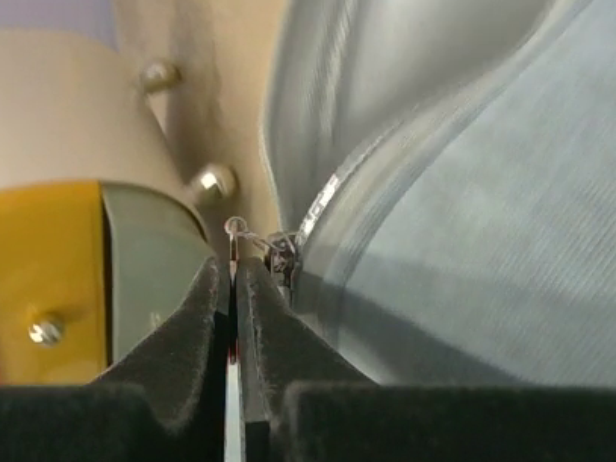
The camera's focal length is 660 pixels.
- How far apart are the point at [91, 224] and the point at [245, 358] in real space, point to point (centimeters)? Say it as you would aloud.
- Thirty-one centimetres.
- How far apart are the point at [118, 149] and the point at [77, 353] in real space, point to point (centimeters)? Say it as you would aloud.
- Sixteen centimetres.
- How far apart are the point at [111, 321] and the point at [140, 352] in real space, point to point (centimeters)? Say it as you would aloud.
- Thirty-five centimetres.
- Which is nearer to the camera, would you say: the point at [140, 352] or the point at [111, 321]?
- The point at [140, 352].
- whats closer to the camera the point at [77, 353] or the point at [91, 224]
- The point at [91, 224].
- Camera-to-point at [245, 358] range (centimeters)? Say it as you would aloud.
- Nine centimetres.
